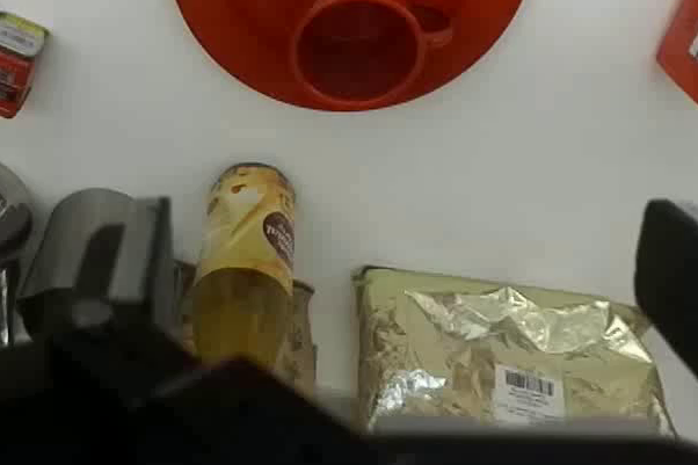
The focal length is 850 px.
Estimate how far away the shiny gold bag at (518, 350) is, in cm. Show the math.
True size ≈ 26.0 cm
Endpoints: (357, 345), (653, 355)
Size in the image = √((653 - 357)² + (355 - 345)²) = 296 px
Distance from the camera = focal length · true size / size in the image = 850 · 26.0 / 296 = 74.7 cm
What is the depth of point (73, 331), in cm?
11.3
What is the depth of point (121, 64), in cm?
71.4
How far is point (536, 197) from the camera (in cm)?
74.7
